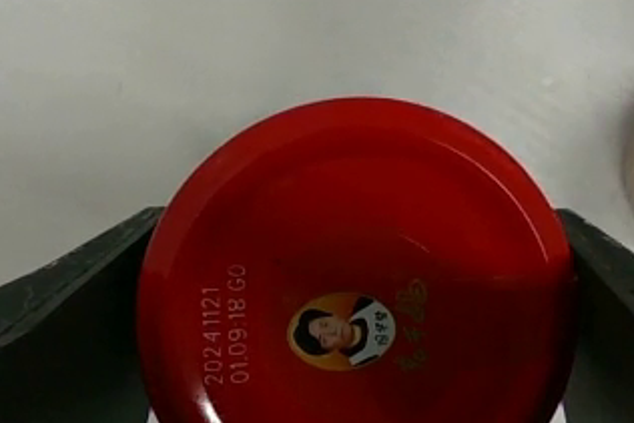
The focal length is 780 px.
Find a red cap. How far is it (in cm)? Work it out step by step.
Pixel: (360, 285)
Edges: (139, 317), (572, 317)
Span in the image = 572 - 139 = 433 px
True span ≈ 6.4 cm
Distance from the camera = focal length · true span / span in the image = 780 · 6.4 / 433 = 11.5 cm
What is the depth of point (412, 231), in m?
0.117
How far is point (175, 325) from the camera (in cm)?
11.2
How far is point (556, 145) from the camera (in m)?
0.262
